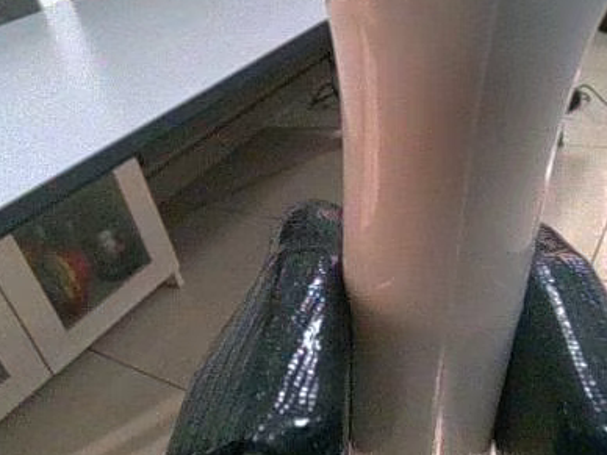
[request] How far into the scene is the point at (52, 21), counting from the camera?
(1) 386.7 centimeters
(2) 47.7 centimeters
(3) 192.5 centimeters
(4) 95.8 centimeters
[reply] 4
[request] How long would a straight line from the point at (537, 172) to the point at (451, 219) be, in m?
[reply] 0.010 meters
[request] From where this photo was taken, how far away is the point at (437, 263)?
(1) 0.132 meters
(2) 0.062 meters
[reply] 2
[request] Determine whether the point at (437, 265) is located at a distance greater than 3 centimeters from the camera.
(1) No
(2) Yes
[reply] 2
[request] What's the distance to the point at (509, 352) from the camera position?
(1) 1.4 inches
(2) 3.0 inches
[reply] 2
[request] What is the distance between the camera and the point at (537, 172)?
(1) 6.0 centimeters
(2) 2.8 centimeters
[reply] 1
